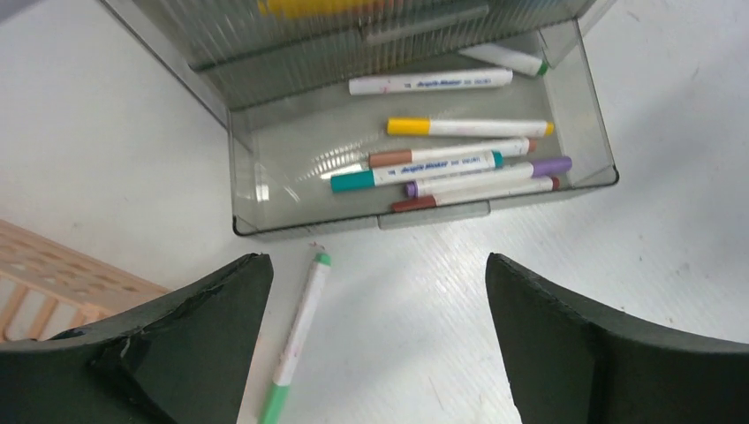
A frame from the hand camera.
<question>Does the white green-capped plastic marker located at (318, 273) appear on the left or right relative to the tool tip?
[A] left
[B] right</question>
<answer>A</answer>
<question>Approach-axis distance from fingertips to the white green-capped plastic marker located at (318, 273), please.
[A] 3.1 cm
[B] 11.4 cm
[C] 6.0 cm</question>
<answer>C</answer>
